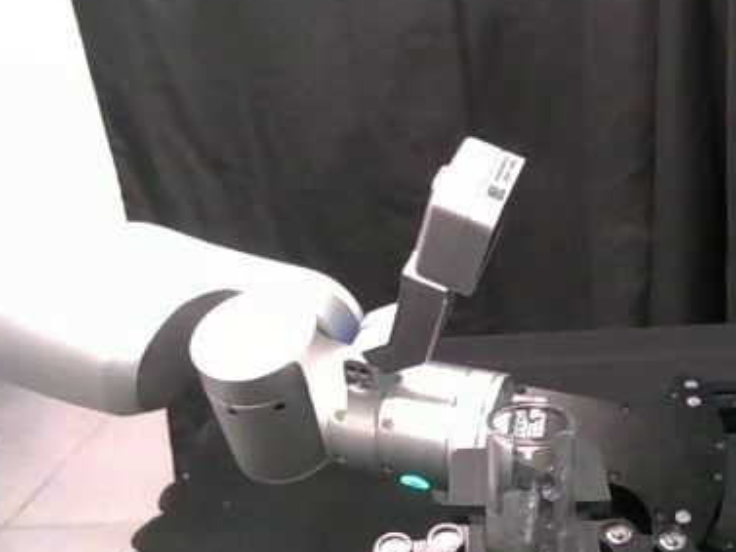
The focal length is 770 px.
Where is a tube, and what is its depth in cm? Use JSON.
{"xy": [530, 498], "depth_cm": 14.5}
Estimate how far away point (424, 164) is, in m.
1.193
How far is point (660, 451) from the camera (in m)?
0.322
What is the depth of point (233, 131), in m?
1.227
